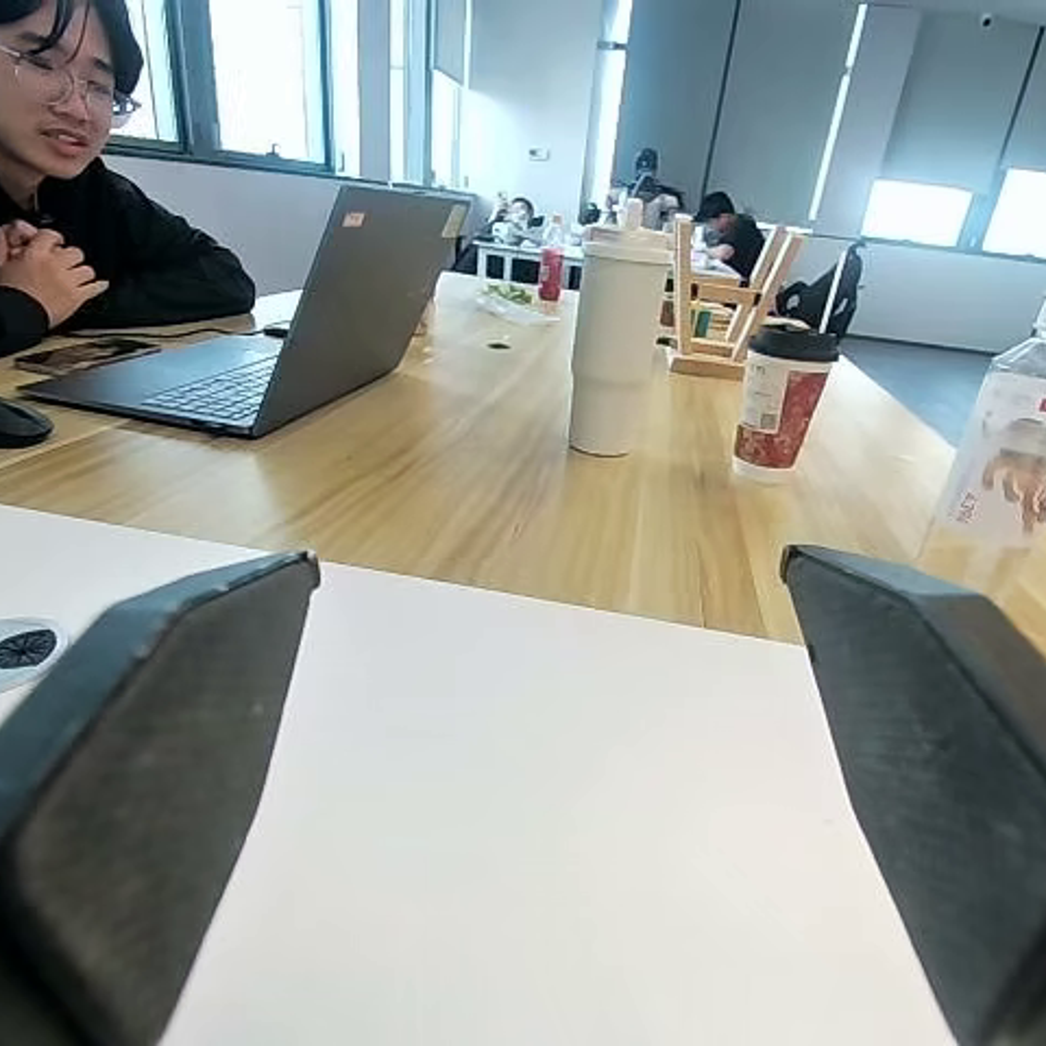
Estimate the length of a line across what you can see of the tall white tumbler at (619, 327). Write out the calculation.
Physical size ≈ 7.3 cm
Opposite edges: (578, 323), (656, 332)
Apparent size = √((656 - 578)² + (332 - 323)²) = 79 px
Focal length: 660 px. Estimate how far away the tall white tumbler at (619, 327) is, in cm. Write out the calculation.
Distance = focal length × physical size / apparent size = 660 × 7.3 / 79 = 61.0 cm
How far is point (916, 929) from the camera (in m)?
0.071
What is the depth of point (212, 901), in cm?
7.5
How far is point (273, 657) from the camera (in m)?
0.089
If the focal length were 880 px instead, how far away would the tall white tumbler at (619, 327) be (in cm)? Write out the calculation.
Distance = focal length × physical size / apparent size = 880 × 7.3 / 79 = 81.3 cm
